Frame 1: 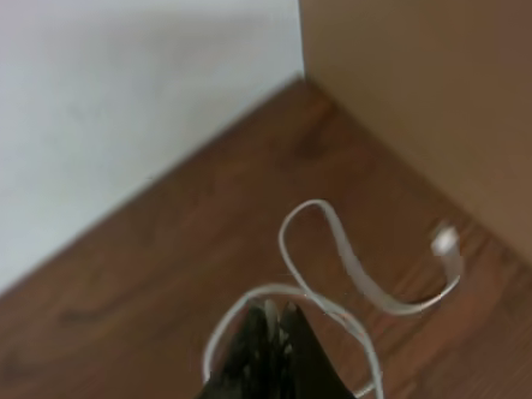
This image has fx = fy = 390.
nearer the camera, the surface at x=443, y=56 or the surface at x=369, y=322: the surface at x=443, y=56
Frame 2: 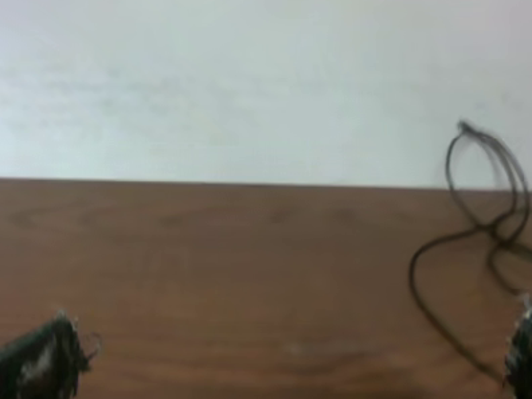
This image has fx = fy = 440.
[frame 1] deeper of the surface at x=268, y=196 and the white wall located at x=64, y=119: the surface at x=268, y=196
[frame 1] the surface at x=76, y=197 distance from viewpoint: 39.9 cm
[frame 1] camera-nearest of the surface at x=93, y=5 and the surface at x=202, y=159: the surface at x=93, y=5
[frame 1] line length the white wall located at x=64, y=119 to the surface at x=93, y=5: 9.8 cm
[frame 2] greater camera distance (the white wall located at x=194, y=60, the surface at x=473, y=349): the white wall located at x=194, y=60
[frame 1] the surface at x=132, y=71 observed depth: 34.3 cm
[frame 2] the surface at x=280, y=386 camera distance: 35.1 cm
